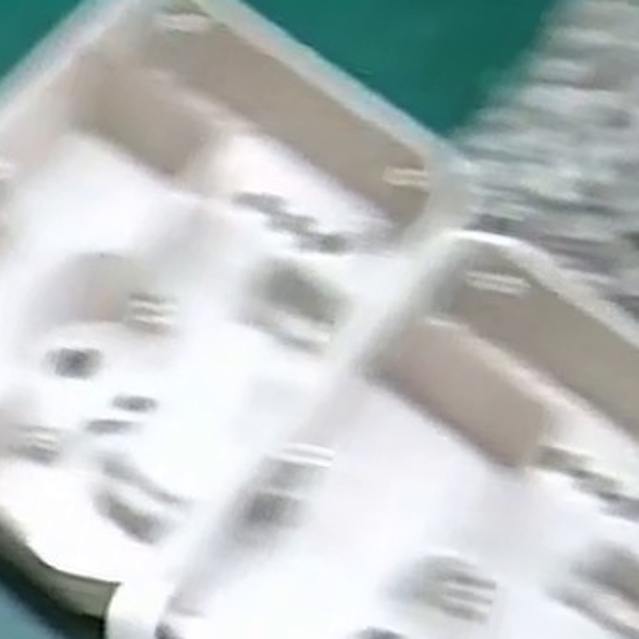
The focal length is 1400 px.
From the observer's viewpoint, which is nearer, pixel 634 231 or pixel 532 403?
pixel 532 403

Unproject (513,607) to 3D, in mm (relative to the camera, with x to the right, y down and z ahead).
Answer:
(43, 65, 317)

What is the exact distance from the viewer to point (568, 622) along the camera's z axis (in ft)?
1.030

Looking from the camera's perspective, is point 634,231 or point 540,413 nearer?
point 540,413

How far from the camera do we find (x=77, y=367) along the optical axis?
331mm

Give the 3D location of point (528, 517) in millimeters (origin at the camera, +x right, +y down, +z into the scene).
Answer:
(48, 46, 328)

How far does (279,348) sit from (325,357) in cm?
1.1

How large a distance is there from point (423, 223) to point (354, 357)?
3.4 centimetres

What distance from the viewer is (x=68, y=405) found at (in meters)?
0.326

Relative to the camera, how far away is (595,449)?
13.38 inches

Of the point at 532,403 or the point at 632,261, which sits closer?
the point at 532,403

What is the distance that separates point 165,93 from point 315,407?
0.098m

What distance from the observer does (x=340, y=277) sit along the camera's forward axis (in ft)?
1.063

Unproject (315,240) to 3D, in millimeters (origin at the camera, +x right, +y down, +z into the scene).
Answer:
(-1, -19, 353)

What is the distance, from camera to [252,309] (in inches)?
12.97

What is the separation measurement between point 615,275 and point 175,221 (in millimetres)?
107

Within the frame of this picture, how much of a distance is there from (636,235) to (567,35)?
2.11 inches

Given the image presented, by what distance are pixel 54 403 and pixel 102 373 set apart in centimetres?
1.4

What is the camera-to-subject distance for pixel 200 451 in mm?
319

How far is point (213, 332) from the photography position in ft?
1.085

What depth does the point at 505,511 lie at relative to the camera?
0.328 m
